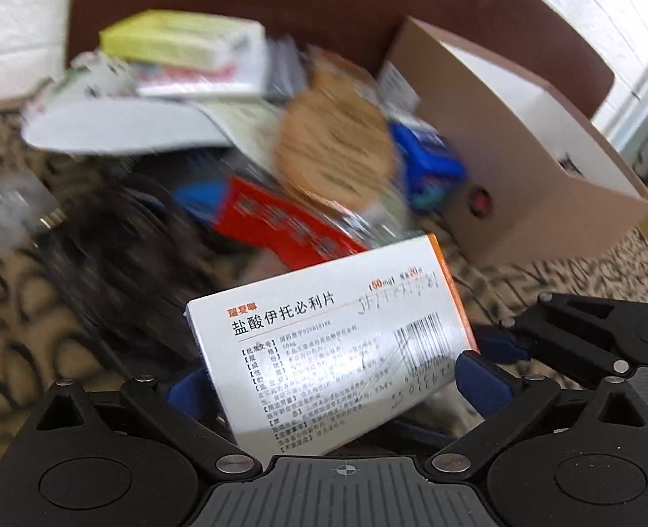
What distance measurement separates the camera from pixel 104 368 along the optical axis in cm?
13.8

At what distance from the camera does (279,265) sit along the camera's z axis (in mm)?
200

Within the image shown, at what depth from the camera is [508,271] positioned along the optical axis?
290mm

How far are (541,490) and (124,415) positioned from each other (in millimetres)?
97

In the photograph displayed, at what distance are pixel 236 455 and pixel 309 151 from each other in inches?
6.60

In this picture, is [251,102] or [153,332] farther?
[251,102]

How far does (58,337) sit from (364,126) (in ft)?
0.720

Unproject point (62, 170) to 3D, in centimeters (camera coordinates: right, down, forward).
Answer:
(-17.1, -6.1, 19.0)

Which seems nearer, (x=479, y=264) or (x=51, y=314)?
(x=51, y=314)

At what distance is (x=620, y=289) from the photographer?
14.49 inches

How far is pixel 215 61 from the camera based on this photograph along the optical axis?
0.747 feet

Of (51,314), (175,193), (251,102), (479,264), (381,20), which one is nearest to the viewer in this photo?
(51,314)

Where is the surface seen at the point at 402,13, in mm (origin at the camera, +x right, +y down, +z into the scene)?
(90, -302, 364)

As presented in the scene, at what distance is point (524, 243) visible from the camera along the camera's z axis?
272 mm

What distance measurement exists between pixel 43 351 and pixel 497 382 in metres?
0.185

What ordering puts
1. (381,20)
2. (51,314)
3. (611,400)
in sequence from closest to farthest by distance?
(611,400)
(51,314)
(381,20)

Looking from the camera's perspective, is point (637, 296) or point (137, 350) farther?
point (637, 296)

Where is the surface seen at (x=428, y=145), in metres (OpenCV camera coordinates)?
(0.084, -0.096, 0.280)

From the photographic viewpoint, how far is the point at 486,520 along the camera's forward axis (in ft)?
0.140

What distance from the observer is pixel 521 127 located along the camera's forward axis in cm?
22.7

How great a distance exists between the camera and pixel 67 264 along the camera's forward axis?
0.468 feet

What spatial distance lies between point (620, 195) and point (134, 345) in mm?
382

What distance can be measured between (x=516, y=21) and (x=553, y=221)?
364mm
